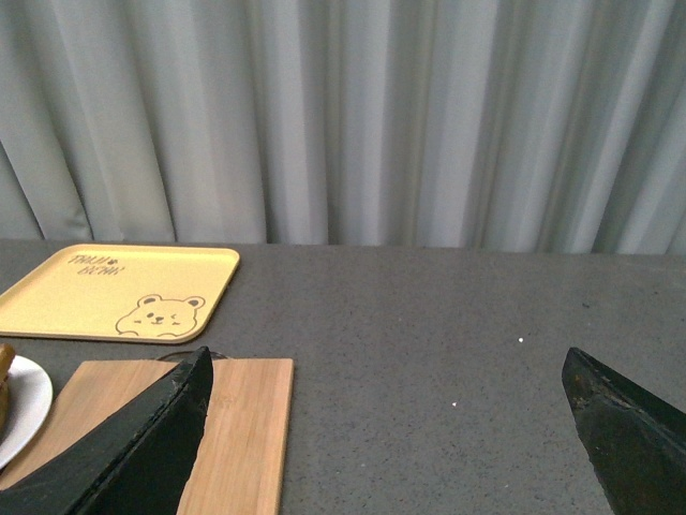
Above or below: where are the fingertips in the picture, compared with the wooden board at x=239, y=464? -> above
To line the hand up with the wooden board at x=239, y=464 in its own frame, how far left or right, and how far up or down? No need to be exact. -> 0.10 m left, then 0.26 m down
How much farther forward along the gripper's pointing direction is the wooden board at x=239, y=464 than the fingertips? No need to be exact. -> 0.15 m
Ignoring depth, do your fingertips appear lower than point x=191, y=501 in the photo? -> no
